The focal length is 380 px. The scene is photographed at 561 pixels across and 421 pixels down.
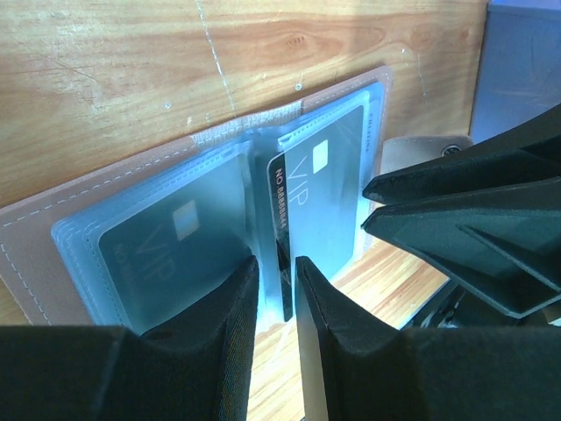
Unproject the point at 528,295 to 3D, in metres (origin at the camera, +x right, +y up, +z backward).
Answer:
(0.107, -0.037, -0.163)

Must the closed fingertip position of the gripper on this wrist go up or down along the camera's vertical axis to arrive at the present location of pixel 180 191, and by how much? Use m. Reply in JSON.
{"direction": "up", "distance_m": 0.025}

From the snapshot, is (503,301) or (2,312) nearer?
(2,312)

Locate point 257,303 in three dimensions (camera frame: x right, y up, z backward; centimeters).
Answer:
(-0.9, -3.6, -14.8)

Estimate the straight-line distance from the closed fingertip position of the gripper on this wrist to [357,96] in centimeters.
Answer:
7.4

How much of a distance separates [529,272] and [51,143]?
171mm

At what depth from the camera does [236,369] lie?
9.0 cm

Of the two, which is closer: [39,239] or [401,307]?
[39,239]

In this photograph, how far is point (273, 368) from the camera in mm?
216

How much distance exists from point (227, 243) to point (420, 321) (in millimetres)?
331

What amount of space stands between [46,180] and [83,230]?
1.5 cm

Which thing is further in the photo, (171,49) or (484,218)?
(484,218)

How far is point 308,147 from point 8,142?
0.296 feet

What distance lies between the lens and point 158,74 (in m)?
0.099

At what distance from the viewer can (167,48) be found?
0.323 ft

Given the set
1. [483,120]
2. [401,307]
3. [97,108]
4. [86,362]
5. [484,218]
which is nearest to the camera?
[86,362]

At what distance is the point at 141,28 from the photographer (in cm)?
9.2

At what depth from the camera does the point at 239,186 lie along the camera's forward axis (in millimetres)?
126

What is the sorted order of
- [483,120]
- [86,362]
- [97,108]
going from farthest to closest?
1. [483,120]
2. [97,108]
3. [86,362]

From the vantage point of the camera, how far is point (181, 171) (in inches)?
4.25

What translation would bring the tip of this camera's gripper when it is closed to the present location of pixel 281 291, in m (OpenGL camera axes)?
(0.003, -0.014, -0.012)

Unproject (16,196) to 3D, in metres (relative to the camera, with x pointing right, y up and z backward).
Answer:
(-0.062, 0.003, -0.087)

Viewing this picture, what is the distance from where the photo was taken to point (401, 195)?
0.577 feet

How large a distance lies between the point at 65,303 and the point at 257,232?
0.066 meters

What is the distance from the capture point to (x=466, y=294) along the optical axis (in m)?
0.437

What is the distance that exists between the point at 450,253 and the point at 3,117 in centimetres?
16.2

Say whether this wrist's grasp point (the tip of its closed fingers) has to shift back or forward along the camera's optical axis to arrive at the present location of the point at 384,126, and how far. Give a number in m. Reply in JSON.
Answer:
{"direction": "forward", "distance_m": 0.042}
